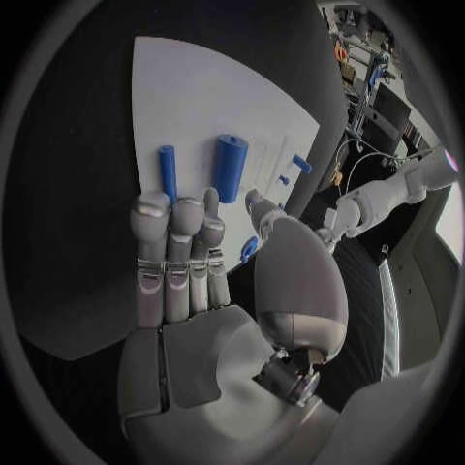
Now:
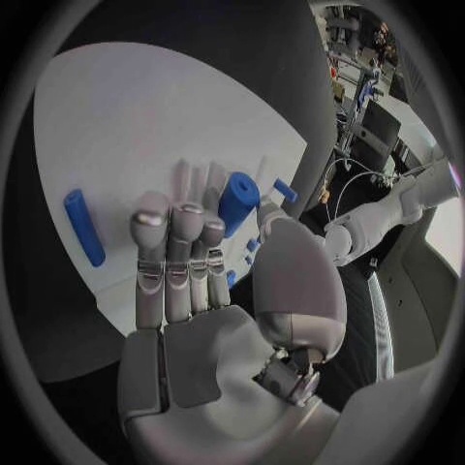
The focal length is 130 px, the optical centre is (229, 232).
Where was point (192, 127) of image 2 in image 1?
[242, 111]
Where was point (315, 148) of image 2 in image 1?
[326, 130]
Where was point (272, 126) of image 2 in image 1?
[292, 111]
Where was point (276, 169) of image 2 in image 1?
[295, 145]
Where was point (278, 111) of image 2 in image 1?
[296, 100]
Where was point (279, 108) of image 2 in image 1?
[297, 97]
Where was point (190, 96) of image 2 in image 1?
[242, 90]
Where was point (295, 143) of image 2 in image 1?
[309, 125]
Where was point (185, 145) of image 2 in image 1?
[237, 123]
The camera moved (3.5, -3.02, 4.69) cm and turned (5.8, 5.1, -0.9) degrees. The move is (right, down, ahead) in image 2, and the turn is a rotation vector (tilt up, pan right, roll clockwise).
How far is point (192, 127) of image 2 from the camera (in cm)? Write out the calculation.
Match in image 1: (242, 111)
Lens distortion: too large to triangulate
Estimated depth ~ 8.9 cm
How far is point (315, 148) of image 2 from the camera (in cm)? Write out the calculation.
Match in image 1: (326, 130)
Lens distortion: too large to triangulate
Estimated depth ~ 29.4 cm
